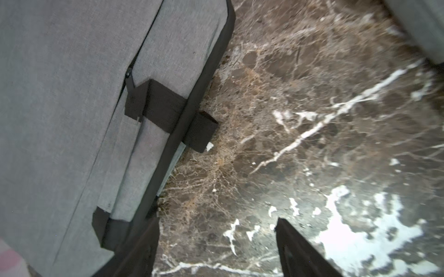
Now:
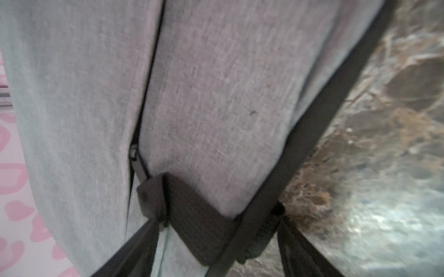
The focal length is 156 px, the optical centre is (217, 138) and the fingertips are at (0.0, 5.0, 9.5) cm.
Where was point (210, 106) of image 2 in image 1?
[176, 49]
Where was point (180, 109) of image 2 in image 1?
[161, 50]
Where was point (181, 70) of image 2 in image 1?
[164, 34]
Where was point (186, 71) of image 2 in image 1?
[167, 34]
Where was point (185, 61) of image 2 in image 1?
[167, 31]
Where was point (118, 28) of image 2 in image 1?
[132, 10]
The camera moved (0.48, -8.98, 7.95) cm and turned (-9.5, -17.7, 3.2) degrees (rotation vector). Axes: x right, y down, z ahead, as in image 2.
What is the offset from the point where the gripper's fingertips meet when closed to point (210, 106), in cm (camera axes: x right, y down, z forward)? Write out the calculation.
In image 1: (176, 49)
Lens distortion: small, but non-square pixels can throw off triangulation
Depth by eye ≈ 7.8 cm
Right of the camera = (x - centre x) * depth / focal length = (210 - 217) * 7.8 / 156 = -0.4 cm
Down from the camera = (y - centre y) * depth / focal length = (106 - 138) * 7.8 / 156 = -1.6 cm
From the fingertips = (right, down, depth) - fingertips = (-0.4, -1.6, 7.8) - (0.0, 5.0, 9.5) = (-0.4, -6.6, -1.7) cm
Would the fingertips close on that exact spot? no
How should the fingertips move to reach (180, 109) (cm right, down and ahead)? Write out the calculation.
In image 1: (161, 50)
Lens distortion: small, but non-square pixels can throw off triangulation
Depth by eye ≈ 8.8 cm
Right of the camera = (x - centre x) * depth / focal length = (180 - 217) * 8.8 / 156 = -2.1 cm
Down from the camera = (y - centre y) * depth / focal length = (109 - 138) * 8.8 / 156 = -1.6 cm
From the fingertips = (right, down, depth) - fingertips = (-2.1, -1.6, 8.8) - (0.0, 5.0, 9.5) = (-2.1, -6.6, -0.7) cm
Would the fingertips close on that exact spot? no
